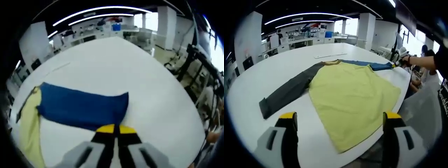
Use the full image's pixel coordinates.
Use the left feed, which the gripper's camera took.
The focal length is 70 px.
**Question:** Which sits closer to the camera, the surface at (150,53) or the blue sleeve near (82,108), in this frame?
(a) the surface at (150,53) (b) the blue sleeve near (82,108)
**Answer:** (b) the blue sleeve near (82,108)

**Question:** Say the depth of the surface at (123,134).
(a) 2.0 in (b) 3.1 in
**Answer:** (b) 3.1 in

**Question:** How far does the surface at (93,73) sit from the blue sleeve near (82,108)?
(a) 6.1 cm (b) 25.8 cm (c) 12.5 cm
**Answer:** (c) 12.5 cm

